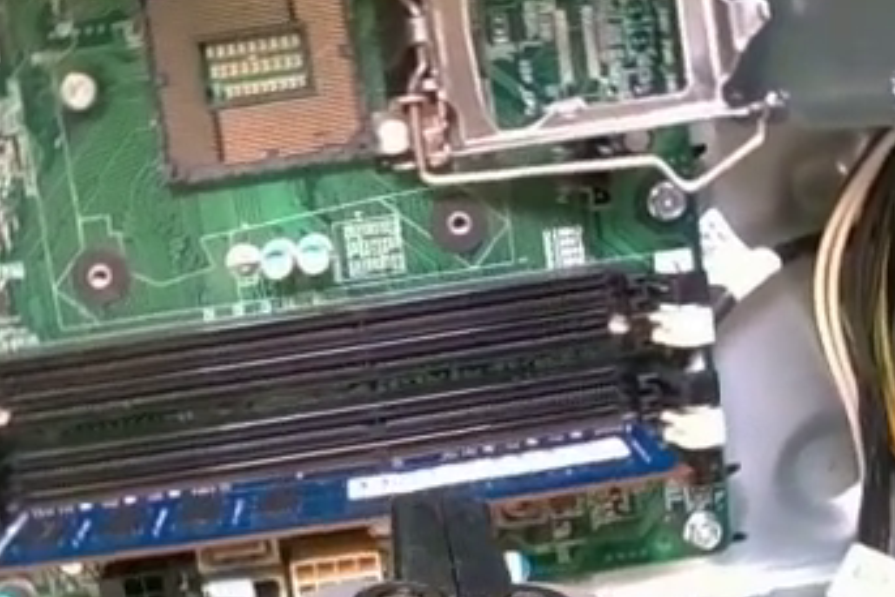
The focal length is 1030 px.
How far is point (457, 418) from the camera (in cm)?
21.4
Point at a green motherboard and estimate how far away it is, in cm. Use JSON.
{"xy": [79, 173], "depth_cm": 21.1}
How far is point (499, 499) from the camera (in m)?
0.18
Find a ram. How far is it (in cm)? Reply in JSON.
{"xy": [314, 507], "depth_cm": 19.2}
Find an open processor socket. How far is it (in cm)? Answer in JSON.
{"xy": [249, 69], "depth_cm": 20.9}
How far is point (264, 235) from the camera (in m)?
0.21
